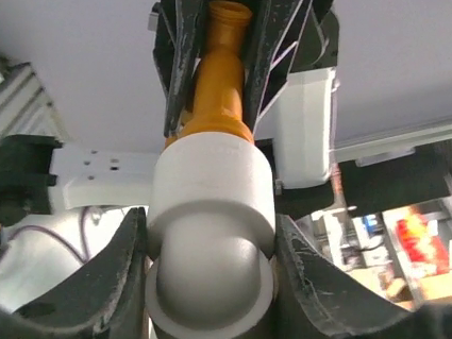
> Distance of the white elbow fitting at pixel (212, 189) from the gripper fingertips (metres)? Use a full sentence.
The Euclidean distance from the gripper fingertips to the white elbow fitting at pixel (212, 189) is 0.031 m.
